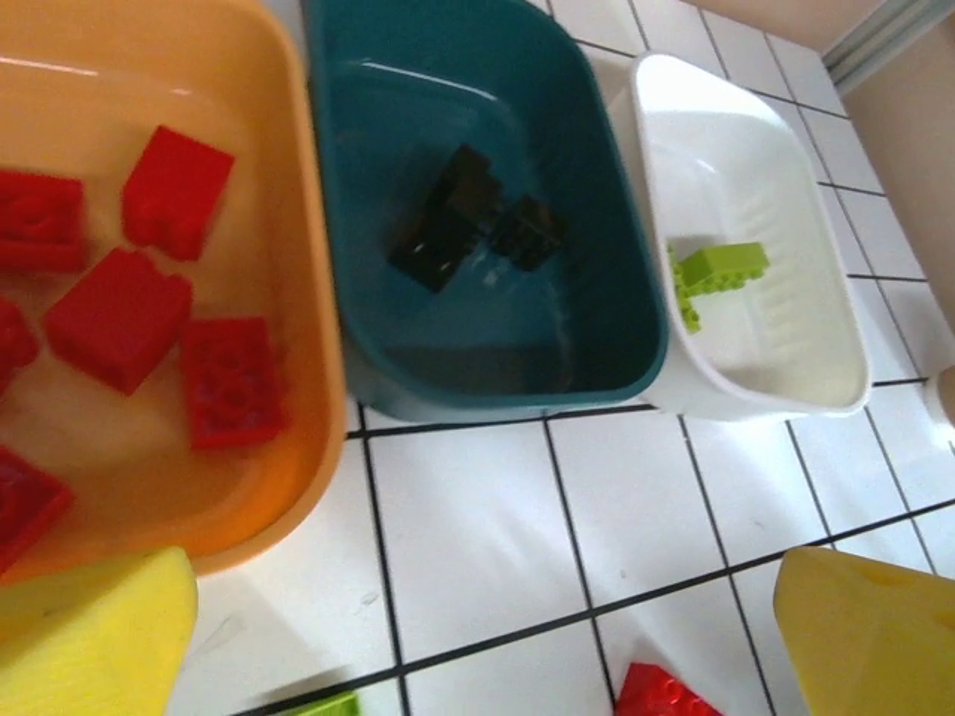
With columns numbered from the left edge, is the column shift that would bring the orange tub located at (94, 70) to the centre positive or negative?
A) negative
B) positive

B

Which side of centre, left or right, is the only one the part of the orange tub located at (94, 70) is absent from?
A) right
B) left

A

